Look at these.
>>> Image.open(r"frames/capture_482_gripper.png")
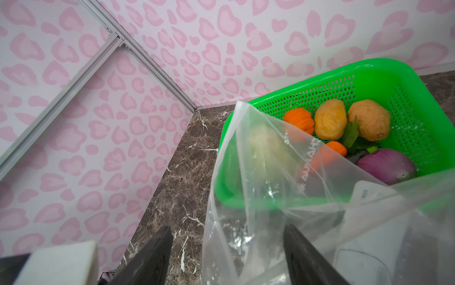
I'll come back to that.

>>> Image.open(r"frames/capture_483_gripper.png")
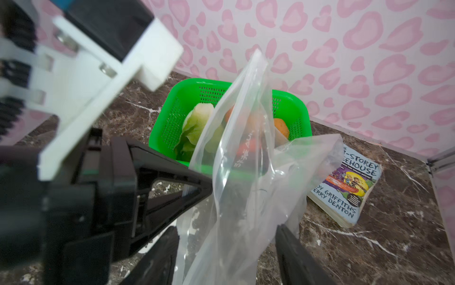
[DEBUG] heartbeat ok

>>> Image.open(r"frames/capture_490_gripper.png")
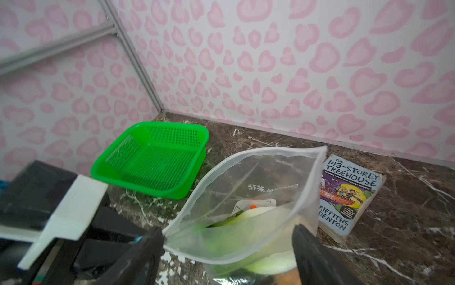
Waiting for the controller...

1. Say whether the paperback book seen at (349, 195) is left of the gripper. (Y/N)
N
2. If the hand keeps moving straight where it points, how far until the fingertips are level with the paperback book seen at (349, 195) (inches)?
9.0
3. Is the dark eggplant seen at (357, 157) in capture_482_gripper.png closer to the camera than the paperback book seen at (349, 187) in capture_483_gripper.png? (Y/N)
Y
